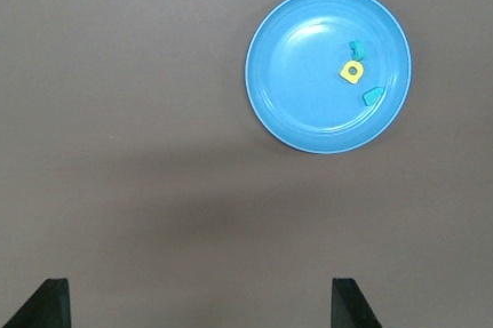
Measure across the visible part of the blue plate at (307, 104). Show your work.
Physical size ≈ 19.5 cm
Edge pixels: (246, 70), (410, 70)
Size in pixels = 410 - 246 = 164 px
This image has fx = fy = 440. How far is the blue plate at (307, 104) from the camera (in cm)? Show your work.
Depth = focal length * physical size / size in pixels = 440 * 19.5 / 164 = 52.3 cm
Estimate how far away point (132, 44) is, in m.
0.540
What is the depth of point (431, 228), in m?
0.582
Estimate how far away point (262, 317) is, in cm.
60.2
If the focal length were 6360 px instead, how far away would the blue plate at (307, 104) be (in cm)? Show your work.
Depth = focal length * physical size / size in pixels = 6360 * 19.5 / 164 = 756.2 cm
